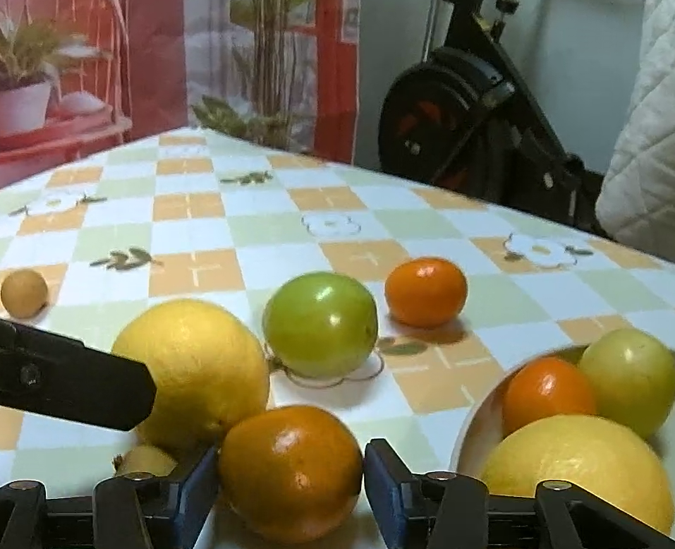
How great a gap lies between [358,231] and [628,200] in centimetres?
53.0

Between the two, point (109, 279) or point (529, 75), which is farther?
point (529, 75)

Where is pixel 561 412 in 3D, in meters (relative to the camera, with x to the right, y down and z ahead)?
(0.077, 0.045, 0.165)

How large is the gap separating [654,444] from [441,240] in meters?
0.21

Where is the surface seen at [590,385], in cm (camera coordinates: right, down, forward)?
(9.5, 3.9, 17.7)

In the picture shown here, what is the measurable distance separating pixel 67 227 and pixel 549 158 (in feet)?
2.49

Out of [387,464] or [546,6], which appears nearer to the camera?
[387,464]

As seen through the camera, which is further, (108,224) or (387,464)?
(108,224)

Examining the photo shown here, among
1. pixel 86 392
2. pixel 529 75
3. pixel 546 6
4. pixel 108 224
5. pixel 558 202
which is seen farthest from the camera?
pixel 529 75

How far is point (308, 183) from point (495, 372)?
0.27 metres

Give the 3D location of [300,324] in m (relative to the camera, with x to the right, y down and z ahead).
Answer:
(-0.015, 0.020, 0.212)

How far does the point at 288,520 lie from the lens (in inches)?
5.38

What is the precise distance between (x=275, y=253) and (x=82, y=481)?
19.9cm

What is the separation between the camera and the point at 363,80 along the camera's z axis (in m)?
1.51

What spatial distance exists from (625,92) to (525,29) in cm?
34.7

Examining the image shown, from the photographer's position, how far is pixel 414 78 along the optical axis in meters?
1.30

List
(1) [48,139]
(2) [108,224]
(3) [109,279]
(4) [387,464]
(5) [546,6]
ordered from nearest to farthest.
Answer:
(4) [387,464]
(3) [109,279]
(2) [108,224]
(1) [48,139]
(5) [546,6]

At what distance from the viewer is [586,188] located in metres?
0.94

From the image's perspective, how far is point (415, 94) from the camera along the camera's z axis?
4.317 ft

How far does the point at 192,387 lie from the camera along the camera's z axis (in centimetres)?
15.7

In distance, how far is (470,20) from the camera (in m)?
1.11

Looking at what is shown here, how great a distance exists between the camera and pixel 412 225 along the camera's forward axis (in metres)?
0.39

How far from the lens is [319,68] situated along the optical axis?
3.511 ft
